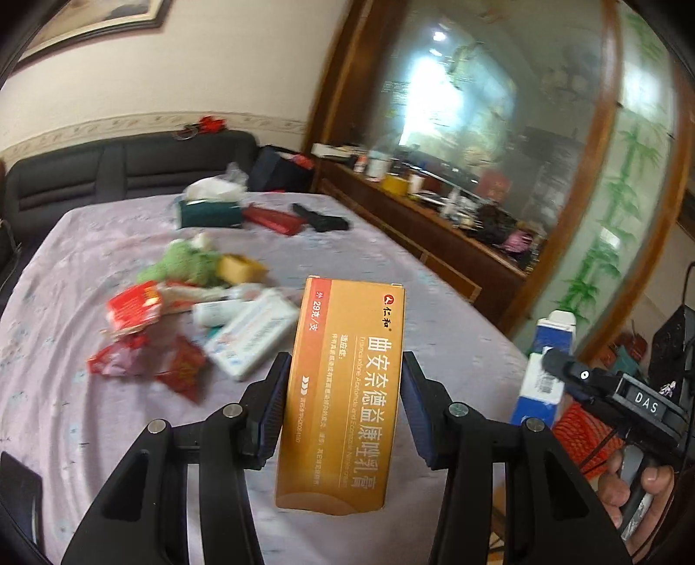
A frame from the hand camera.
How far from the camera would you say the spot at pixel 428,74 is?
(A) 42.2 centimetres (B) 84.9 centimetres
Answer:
B
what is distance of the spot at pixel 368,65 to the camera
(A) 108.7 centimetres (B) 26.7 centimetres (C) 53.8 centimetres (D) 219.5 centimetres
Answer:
A
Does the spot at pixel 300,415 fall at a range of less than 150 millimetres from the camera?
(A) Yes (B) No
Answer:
A
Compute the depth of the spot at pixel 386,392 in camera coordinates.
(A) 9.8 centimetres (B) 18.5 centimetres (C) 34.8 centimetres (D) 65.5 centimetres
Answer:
A
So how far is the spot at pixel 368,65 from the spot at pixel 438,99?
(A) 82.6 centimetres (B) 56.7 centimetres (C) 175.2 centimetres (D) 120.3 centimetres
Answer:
B
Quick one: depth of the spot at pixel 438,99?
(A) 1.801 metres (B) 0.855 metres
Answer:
B
